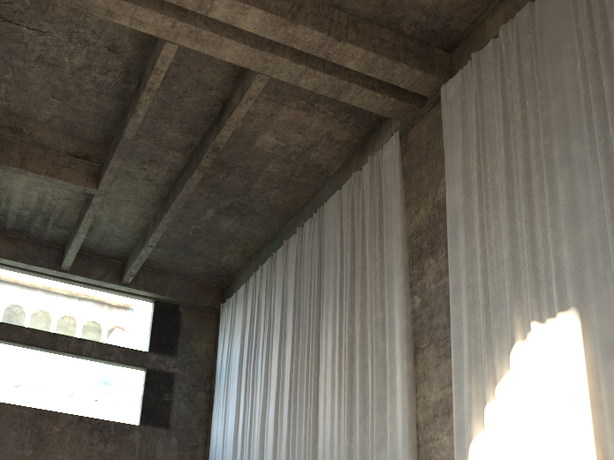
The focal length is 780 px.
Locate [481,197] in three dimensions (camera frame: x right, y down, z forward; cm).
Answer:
(216, -39, 1000)

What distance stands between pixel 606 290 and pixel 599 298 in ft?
0.35

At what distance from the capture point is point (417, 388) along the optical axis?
1040cm

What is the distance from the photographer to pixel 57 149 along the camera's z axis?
47.1 feet

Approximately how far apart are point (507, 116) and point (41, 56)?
707 centimetres

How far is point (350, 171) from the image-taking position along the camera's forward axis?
46.6ft

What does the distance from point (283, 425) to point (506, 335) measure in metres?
5.85

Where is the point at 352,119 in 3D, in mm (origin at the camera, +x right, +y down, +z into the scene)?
(741, -1827, 13434)

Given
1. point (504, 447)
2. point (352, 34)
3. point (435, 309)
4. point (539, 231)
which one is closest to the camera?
point (504, 447)

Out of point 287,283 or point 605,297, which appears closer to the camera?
point 605,297

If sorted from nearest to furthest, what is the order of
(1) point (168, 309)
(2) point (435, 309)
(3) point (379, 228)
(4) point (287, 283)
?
(2) point (435, 309) → (3) point (379, 228) → (4) point (287, 283) → (1) point (168, 309)

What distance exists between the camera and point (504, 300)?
9.10 meters

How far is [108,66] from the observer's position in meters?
12.4

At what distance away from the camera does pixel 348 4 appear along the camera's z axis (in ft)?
37.0

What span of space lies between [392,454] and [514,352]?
254 centimetres

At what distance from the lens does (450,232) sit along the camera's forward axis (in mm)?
10435

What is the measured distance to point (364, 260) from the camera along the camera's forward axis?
12.4m

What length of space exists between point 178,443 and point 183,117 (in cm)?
775

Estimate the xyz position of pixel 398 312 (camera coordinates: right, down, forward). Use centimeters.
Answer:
(130, 118, 1103)

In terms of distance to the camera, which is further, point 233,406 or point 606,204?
point 233,406

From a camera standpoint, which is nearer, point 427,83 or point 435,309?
point 435,309

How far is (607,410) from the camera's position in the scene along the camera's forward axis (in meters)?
7.24

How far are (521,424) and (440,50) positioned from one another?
6.04 metres
